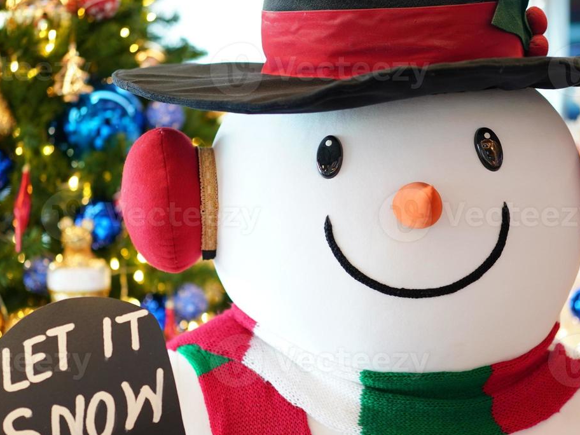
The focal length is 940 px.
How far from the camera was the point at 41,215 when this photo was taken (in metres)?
2.08

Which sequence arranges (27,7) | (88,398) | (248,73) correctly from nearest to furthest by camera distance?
(88,398) < (248,73) < (27,7)

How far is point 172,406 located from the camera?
0.95 m

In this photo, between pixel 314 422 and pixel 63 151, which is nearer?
pixel 314 422

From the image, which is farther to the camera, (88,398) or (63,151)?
(63,151)

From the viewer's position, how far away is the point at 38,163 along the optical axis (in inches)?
82.2

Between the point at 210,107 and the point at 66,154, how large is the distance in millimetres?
1024

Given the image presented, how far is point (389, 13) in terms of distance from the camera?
1.25m

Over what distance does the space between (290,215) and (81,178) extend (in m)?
0.97

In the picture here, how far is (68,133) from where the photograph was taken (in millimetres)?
2128

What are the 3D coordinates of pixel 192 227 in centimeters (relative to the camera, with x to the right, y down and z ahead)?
(-14, 1, 132)

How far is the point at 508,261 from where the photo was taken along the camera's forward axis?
1242mm

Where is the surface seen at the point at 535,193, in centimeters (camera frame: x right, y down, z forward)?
(33, -3, 126)

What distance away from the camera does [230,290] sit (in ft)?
4.46

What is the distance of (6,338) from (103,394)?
110 millimetres

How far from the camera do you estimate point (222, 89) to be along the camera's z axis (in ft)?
4.28

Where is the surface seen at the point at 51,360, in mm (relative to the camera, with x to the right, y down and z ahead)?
(-234, 141, 916)

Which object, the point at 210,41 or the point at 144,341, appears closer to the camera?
the point at 144,341

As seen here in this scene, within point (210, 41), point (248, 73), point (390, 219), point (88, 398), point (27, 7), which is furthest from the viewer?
point (210, 41)

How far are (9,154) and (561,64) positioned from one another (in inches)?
53.0

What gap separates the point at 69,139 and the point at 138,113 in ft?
0.55

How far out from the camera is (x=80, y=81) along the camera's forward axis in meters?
2.05

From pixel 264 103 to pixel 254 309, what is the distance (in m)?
0.31
